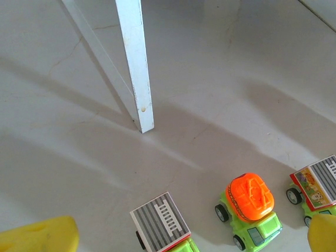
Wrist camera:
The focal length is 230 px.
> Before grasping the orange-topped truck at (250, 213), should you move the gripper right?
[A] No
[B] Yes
B
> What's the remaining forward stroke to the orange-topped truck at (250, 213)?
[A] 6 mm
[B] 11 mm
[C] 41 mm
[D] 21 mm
C
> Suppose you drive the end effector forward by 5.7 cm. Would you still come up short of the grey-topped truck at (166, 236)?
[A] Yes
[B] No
B
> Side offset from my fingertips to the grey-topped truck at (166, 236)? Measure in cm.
left: 1.4 cm
